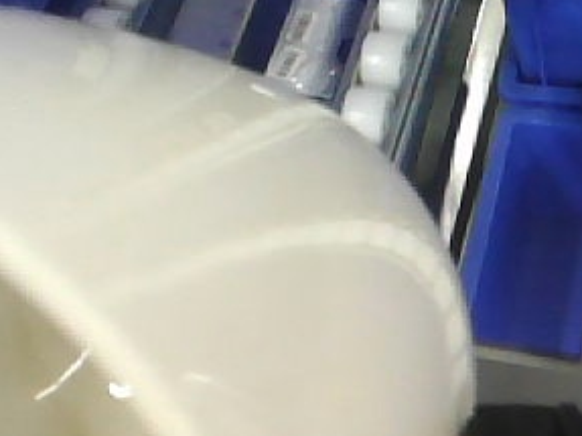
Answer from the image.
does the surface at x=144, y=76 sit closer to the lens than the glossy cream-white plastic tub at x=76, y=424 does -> yes
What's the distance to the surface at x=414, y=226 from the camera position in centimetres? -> 12.0
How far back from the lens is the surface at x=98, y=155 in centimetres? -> 8.7
